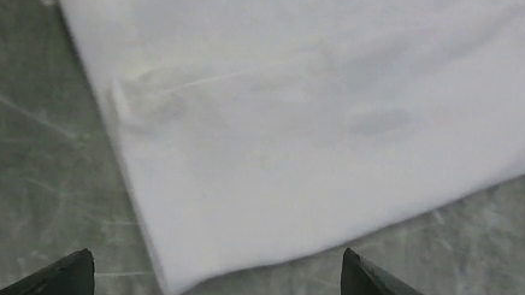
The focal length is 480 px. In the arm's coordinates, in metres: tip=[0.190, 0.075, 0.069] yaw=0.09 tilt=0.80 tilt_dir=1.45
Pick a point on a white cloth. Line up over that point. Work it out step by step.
White cloth: at (308, 82)
Spot straight below the gripper: (190, 234)
Offset right in the image: about 0.055 m
Offset up in the image: about 0.068 m
Image right, in the arm's axes = (cos(yaw), sin(yaw)) = (cos(0.09), sin(0.09)) = (0.996, 0.090)
Image up, in the arm's axes = (-sin(yaw), cos(yaw)) = (-0.090, 0.996)
Move = offset right * image right + offset up * image up = 0.055 * (0.996, 0.090) + 0.068 * (-0.090, 0.996) = (0.049, 0.073) m
Target = tip + move = (0.190, 0.075) + (0.049, 0.073) = (0.239, 0.148) m
Length of the move = sqrt(0.049^2 + 0.073^2) = 0.088 m
Lined up to begin with (within 0.02 m)? 0.088 >= 0.02, so no
